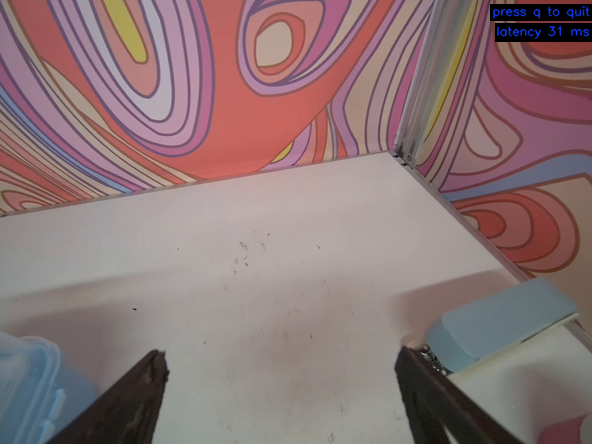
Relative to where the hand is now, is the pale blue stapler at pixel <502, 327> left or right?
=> Looks like right.
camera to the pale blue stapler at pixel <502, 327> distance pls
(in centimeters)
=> Around 19.2 cm.
